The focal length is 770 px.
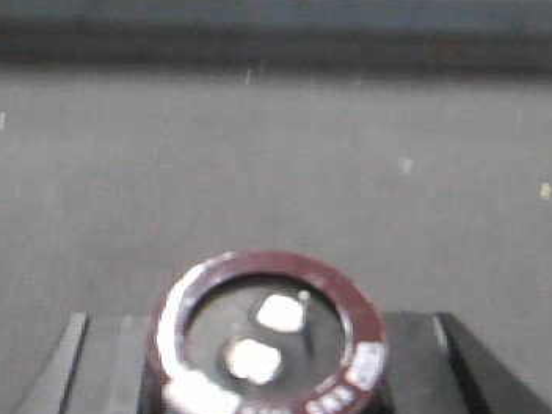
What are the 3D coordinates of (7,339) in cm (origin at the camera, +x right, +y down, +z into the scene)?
(-13.8, 6.8, 40.0)

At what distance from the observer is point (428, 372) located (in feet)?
0.32

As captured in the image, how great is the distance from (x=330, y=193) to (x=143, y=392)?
0.45 m

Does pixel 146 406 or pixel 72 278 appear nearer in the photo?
pixel 146 406

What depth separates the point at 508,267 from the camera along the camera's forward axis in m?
0.48

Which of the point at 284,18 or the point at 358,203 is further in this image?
the point at 284,18

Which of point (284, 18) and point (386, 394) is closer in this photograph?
point (386, 394)

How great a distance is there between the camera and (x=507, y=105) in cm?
67.7

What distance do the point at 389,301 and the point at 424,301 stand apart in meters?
0.02

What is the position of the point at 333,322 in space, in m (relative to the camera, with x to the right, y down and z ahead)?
(0.007, 0.015, 0.102)

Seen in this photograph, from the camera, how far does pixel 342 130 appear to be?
0.62 meters

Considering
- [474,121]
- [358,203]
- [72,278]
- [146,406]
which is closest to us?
[146,406]

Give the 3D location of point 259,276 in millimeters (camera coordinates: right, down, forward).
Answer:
(-2, 10, 108)

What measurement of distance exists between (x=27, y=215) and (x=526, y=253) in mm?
317

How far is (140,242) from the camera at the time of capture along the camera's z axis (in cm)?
47.5

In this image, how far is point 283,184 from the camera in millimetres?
542

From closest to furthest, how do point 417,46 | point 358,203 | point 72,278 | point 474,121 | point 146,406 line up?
1. point 146,406
2. point 72,278
3. point 358,203
4. point 474,121
5. point 417,46

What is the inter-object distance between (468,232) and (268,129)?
7.28 inches

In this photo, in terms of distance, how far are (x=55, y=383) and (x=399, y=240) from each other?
0.41m

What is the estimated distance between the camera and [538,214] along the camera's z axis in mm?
532

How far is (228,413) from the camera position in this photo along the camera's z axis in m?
0.09

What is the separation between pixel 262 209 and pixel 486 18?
32.8 centimetres

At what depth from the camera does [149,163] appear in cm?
55.6
